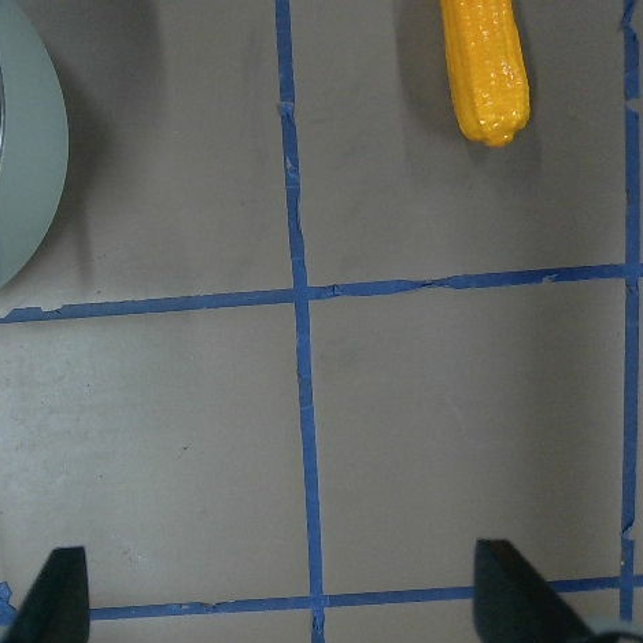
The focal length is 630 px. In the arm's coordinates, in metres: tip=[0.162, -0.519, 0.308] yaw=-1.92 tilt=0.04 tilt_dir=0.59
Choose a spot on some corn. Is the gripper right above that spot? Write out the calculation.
Corn: pixel (483, 69)
Where the gripper would land: (260, 379)
Error right in the picture ≈ 0.142 m
Error up in the picture ≈ 0.203 m
Picture right, in the arm's axes = (cos(yaw), sin(yaw)) = (cos(-1.92), sin(-1.92)) = (-0.342, -0.940)
Picture up, in the arm's axes = (-sin(yaw), cos(yaw)) = (0.940, -0.342)
Move = error right · picture right + error up · picture up = 0.142 · (-0.342, -0.940) + 0.203 · (0.940, -0.342) = (0.142, -0.203) m
Target = tip + move = (0.162, -0.519) + (0.142, -0.203) = (0.304, -0.722) m
Distance to move = √(0.142² + (-0.203)²) = 0.248 m
Lined up (within 0.02 m)? 0.248 ≥ 0.02, so no
